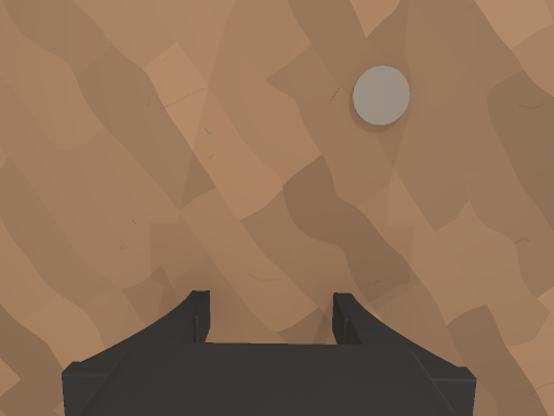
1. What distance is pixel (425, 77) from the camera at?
About 137 millimeters
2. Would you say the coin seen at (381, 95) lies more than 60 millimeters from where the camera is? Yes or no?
Yes
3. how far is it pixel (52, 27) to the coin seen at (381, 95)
About 125 millimeters
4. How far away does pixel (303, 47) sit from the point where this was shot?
About 134 millimeters
